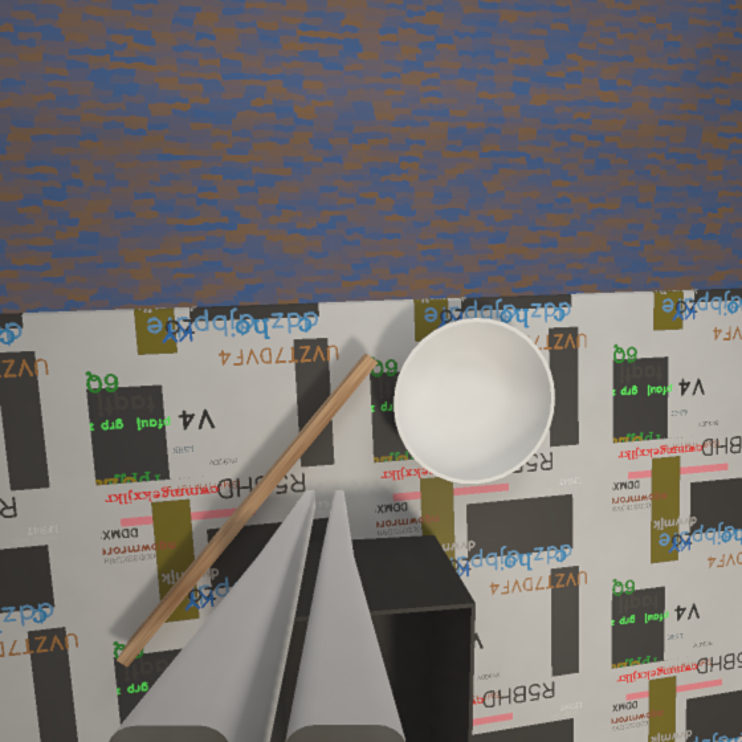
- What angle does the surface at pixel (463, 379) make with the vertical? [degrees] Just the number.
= 90
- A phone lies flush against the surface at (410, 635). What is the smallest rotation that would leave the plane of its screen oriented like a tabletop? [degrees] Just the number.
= 0
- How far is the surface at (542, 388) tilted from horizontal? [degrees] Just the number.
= 62
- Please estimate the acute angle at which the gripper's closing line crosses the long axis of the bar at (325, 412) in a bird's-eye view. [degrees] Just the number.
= 51
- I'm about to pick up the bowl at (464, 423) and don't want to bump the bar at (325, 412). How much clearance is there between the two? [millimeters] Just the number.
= 19
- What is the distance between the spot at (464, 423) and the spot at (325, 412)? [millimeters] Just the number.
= 120
